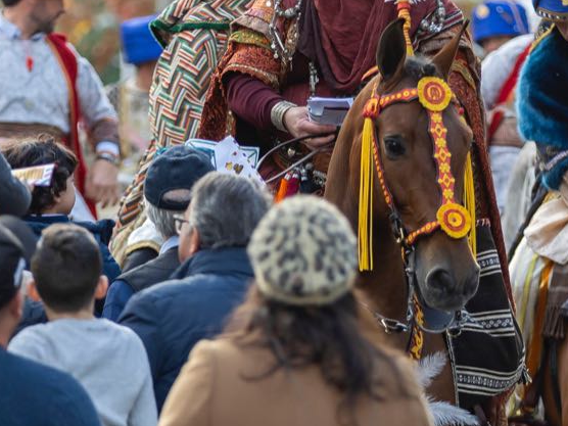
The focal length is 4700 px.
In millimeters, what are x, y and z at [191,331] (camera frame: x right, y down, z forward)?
(-256, 329, 13043)

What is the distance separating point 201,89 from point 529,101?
136cm

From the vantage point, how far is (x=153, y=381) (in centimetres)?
1320

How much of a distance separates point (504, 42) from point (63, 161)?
11.5 metres

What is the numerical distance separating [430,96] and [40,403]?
406 centimetres

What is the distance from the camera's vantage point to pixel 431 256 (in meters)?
14.4

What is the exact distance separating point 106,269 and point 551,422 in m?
2.49

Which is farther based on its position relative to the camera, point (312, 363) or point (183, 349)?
point (183, 349)

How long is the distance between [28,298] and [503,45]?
13422 mm

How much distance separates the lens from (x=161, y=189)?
1518cm

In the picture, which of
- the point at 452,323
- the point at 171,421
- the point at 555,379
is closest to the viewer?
the point at 171,421

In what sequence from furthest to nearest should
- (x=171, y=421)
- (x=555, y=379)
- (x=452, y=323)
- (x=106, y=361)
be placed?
(x=555, y=379) > (x=452, y=323) > (x=106, y=361) > (x=171, y=421)

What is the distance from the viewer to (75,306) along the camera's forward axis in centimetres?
1252

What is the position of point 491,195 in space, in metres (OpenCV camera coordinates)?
(0.70, -0.06, 15.89)

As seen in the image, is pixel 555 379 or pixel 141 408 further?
pixel 555 379

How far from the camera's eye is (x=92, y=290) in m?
12.5

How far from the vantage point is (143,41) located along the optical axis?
27489 mm

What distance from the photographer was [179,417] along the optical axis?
10.7m

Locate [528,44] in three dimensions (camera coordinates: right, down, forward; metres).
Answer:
(1.34, -0.92, 25.81)

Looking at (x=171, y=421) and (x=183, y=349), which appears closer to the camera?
(x=171, y=421)

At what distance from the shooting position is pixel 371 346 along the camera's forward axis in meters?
10.9

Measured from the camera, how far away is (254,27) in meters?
17.7

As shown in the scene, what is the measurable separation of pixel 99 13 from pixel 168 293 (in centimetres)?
6187
